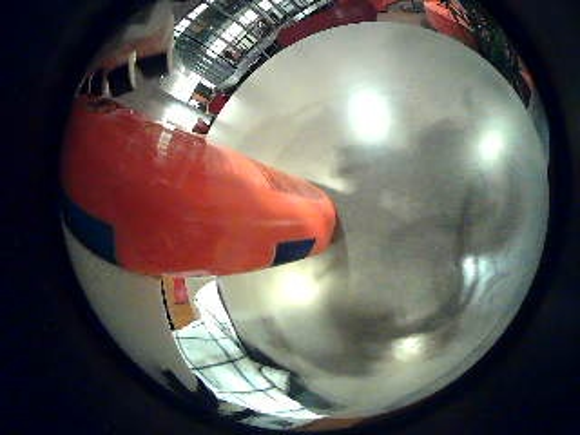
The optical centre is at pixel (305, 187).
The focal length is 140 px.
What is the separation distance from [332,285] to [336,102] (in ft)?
0.509

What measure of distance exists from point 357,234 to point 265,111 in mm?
217

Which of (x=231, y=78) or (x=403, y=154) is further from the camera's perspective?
(x=231, y=78)

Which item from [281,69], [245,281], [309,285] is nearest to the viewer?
[309,285]

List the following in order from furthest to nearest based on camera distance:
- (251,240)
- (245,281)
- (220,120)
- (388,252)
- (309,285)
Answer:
(220,120)
(245,281)
(309,285)
(388,252)
(251,240)

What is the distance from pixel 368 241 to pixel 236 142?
0.869ft

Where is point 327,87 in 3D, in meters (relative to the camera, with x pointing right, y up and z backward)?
(0.023, 0.103, -0.136)

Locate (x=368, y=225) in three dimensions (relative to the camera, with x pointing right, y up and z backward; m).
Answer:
(0.039, -0.029, -0.079)

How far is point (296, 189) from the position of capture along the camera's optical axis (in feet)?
0.223

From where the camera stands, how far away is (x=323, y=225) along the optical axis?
7.9 centimetres

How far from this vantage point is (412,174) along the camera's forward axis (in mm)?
71

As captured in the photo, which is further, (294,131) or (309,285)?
(294,131)

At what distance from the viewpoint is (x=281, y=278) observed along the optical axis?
0.103 meters

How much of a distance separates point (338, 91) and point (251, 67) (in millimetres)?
4048

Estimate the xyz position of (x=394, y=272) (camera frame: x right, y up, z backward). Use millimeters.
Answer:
(51, -54, -61)

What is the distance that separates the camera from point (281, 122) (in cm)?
16.6

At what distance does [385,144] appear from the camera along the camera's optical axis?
0.282 ft

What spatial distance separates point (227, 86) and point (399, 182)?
4.394 m

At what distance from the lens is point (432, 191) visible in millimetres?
61

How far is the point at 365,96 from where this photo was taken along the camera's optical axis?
0.343 ft

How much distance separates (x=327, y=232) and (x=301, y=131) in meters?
0.103

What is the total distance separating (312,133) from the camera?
12.9cm

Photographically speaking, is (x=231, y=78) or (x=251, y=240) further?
(x=231, y=78)
